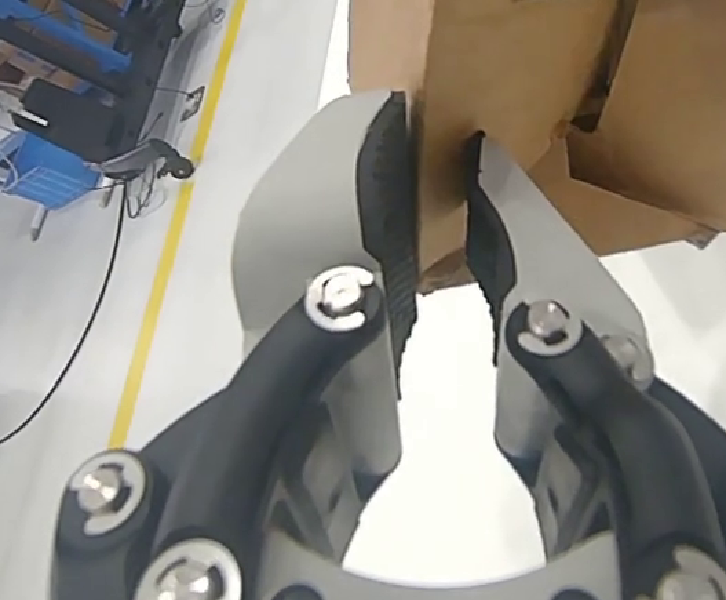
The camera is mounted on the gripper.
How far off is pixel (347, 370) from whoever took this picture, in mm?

Around 86 millimetres

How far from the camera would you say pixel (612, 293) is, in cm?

Around 9.2 centimetres

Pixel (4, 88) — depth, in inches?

Around 94.7 inches

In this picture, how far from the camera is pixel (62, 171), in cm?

Around 276.0 centimetres

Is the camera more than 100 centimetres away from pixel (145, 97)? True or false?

True

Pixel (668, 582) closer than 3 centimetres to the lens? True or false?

False

